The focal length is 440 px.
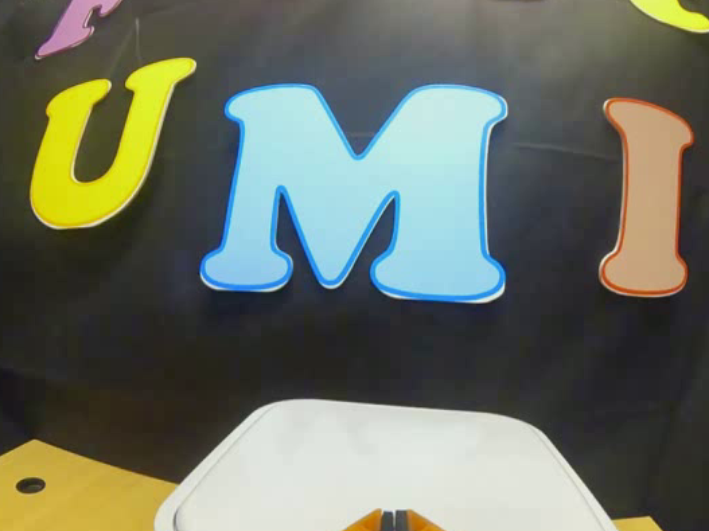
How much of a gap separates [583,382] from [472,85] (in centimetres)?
44.5

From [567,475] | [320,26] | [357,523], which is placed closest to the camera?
[357,523]

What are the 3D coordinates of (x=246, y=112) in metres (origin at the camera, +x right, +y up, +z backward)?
(-0.137, 0.224, -0.503)

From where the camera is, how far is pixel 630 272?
0.449 meters

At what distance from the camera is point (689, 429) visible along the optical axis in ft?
1.434

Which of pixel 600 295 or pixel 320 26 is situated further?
pixel 320 26

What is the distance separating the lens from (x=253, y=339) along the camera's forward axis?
49.7 cm

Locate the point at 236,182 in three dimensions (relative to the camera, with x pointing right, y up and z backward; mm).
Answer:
(-141, 117, -495)

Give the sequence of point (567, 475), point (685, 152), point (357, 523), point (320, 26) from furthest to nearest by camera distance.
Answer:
point (320, 26), point (685, 152), point (567, 475), point (357, 523)

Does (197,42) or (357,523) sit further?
(197,42)

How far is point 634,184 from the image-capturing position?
1.459ft

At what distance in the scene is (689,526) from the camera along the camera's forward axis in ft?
1.320

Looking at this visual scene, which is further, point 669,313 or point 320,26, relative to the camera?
point 320,26

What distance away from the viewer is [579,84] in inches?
18.19

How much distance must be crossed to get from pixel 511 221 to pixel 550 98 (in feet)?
0.653

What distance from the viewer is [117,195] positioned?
20.65 inches

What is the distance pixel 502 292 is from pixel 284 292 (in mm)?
241

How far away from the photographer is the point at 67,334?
55.2cm

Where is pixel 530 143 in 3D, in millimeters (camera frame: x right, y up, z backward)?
(201, 172, -462)

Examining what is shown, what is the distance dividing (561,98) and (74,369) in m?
0.814

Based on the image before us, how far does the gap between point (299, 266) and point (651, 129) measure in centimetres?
49.4

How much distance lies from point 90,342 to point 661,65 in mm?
958

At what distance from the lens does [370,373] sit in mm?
477
